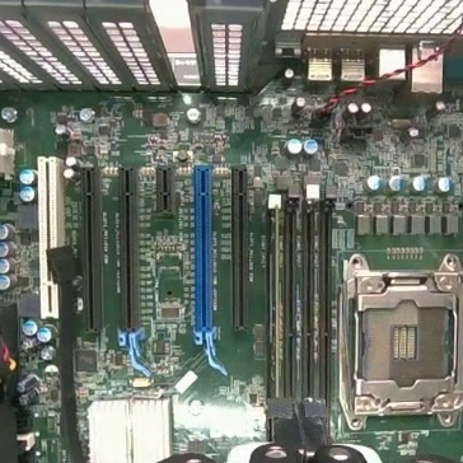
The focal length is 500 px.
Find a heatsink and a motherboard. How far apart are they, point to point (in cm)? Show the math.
Heatsink: pixel (130, 433), depth ≈ 27.8 cm
Motherboard: pixel (177, 280), depth ≈ 28.3 cm
Difference across the image ≈ 8.8 cm
Depth difference = 28.3 - 27.8 = 0.5 cm
Straight-line distance = √(difference across the image² + depth difference²) = √(8.8² + 0.5²) = 8.8 cm
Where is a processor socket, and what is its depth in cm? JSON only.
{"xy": [403, 341], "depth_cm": 29.2}
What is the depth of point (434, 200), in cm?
29.1
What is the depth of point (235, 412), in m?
0.288
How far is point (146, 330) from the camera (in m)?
0.283
